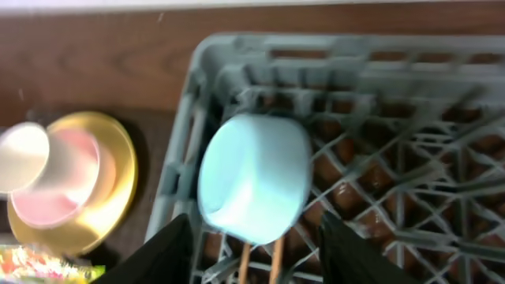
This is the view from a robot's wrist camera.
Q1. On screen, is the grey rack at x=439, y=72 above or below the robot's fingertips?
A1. above

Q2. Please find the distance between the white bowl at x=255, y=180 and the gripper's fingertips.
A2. 9.0 cm

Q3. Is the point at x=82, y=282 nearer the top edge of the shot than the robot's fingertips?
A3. no

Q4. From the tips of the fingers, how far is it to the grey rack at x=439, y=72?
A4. 24.2 cm

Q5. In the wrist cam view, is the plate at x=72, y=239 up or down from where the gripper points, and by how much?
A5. down by 17.0 cm

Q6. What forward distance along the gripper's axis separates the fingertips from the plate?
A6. 16.2 cm

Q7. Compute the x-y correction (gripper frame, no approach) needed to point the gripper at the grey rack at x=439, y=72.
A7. right by 17.2 cm, then up by 3.2 cm

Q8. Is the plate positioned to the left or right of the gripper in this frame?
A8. left

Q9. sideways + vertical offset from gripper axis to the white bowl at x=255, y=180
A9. right by 0.3 cm, then down by 3.1 cm

